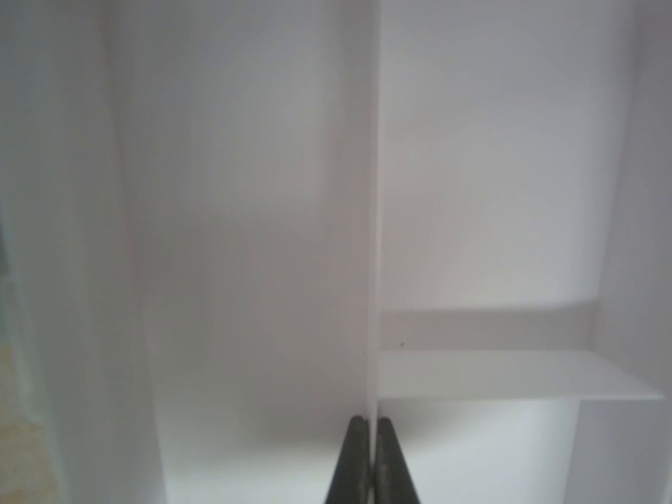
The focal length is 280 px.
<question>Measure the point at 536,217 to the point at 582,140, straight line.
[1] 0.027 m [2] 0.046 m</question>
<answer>[1]</answer>
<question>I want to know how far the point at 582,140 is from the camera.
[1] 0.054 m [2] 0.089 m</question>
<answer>[2]</answer>
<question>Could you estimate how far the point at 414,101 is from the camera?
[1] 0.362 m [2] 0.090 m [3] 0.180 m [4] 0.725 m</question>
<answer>[2]</answer>
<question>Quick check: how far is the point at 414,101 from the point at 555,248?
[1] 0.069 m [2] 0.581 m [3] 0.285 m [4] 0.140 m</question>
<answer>[1]</answer>
